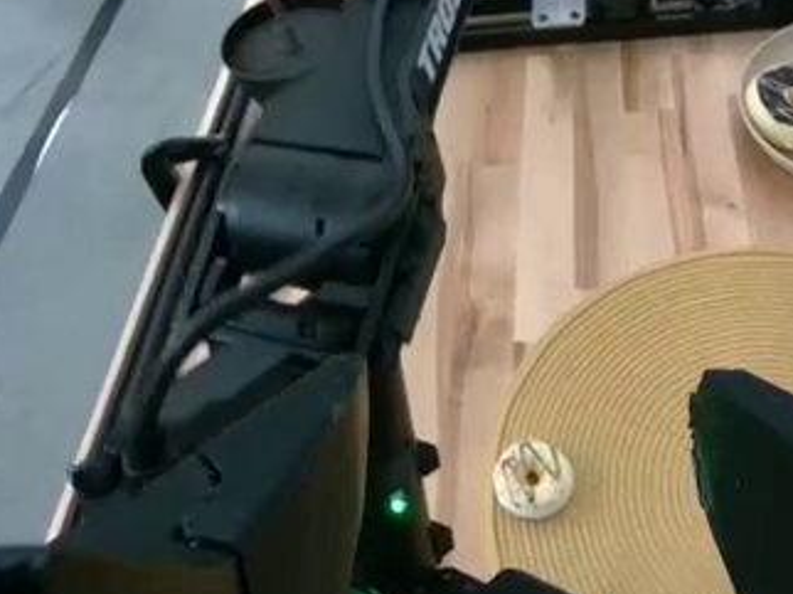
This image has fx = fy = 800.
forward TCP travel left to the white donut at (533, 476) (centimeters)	32.7
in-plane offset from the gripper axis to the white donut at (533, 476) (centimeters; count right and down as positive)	3.2, 24.7
